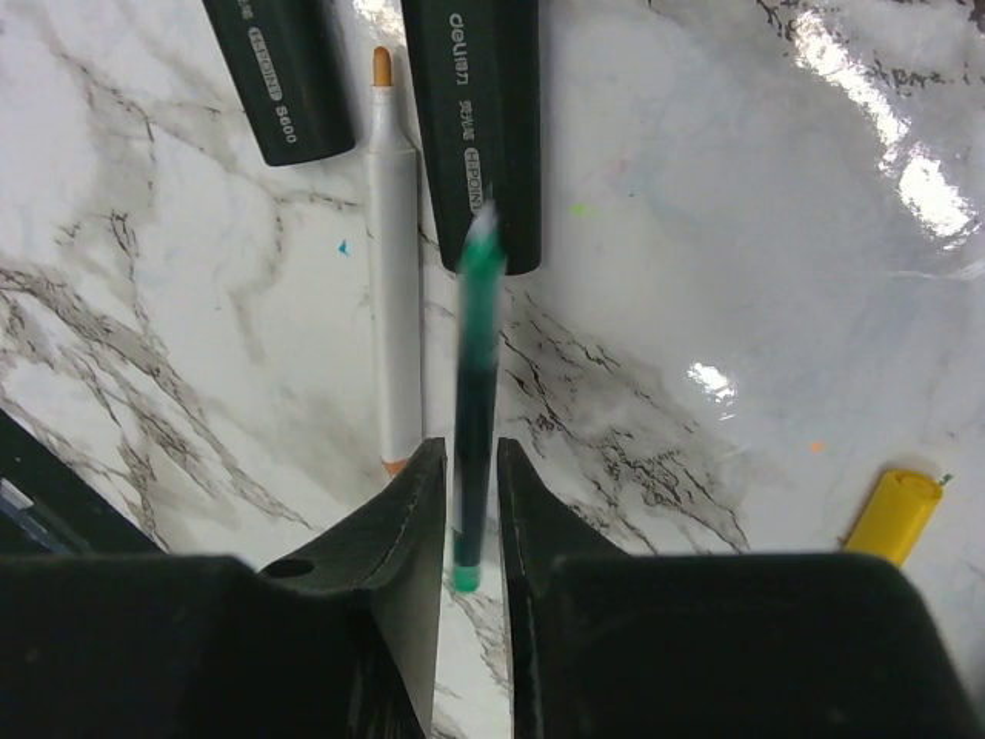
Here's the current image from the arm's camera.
Prompt: For the next grasp on the stubby yellow plastic cap, shift left or shift right?
Response: Relative to the gripper, the stubby yellow plastic cap is on the right.

Prompt: Does the hand's line of travel pass the thin white pen at (391, 157) at a distance of 3 centimeters or less? True or false?
Response: false

Prompt: How far does the thin green pen at (480, 270) sit to either side of the jaws?
Response: The TCP must translate sideways to align with the thin green pen at (480, 270), by 0.3 centimeters to the right.

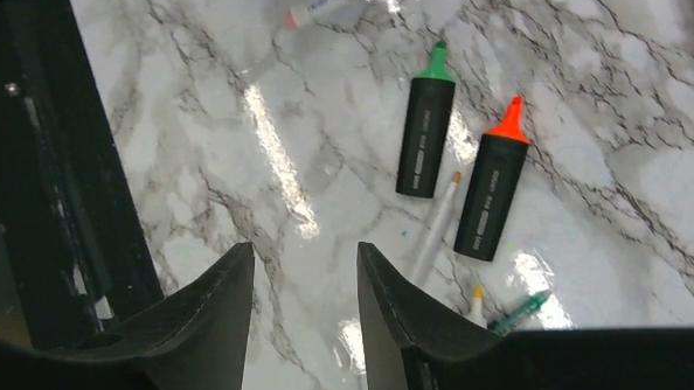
Prompt: For the next grasp on the green highlighter at (432, 86), shift left or shift right?
Response: Relative to the gripper, the green highlighter at (432, 86) is on the right.

Prompt: How far does the orange highlighter at (502, 147) sit to either side of the jaws?
Response: The TCP must translate sideways to align with the orange highlighter at (502, 147), by 11.1 centimeters to the right.

